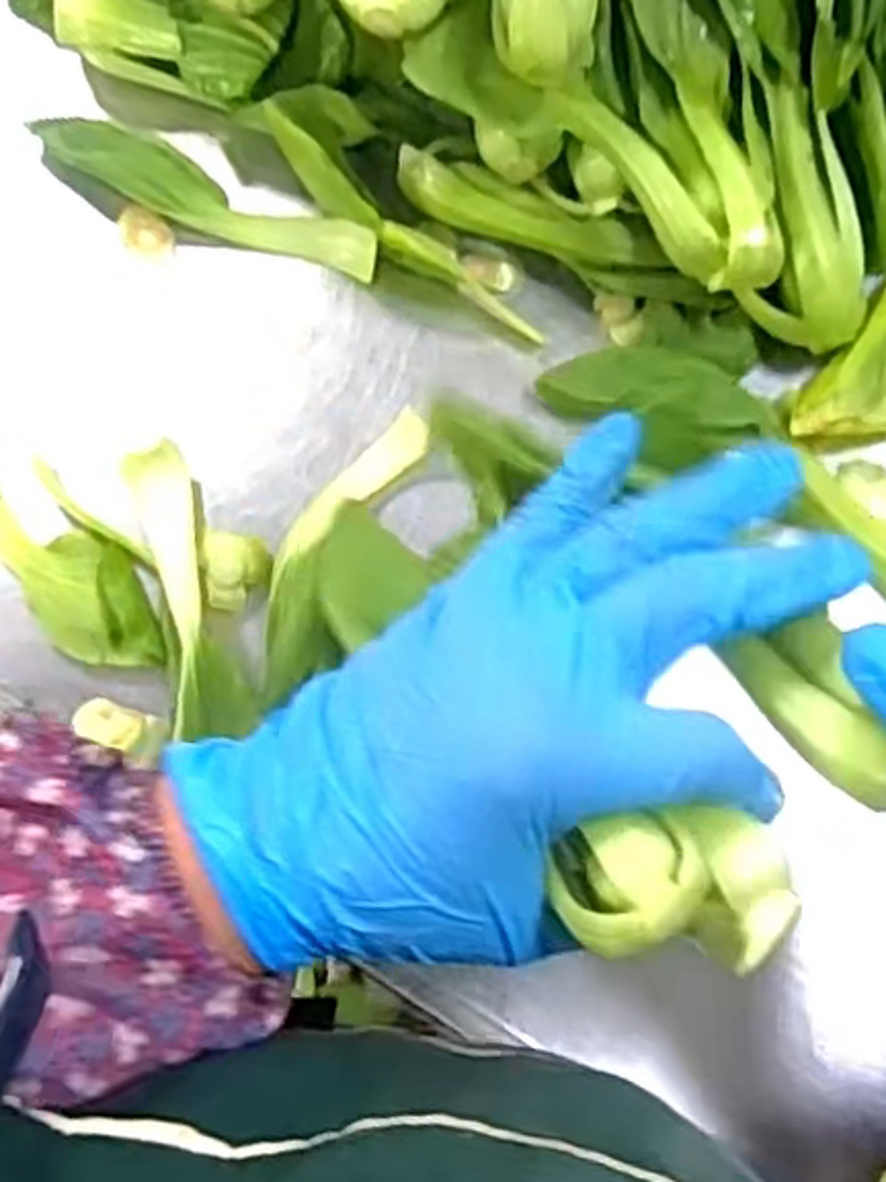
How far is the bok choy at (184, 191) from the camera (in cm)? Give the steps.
Opposite edges: (32, 132), (379, 246)
Physical size ≈ 15.1 cm
Size in pixels = √((379 - 32)² + (246 - 132)²) = 365 px
Focal length ≈ 1230 px
Depth = focal length × physical size / size in pixels = 1230 × 15.1 / 365 = 50.9 cm
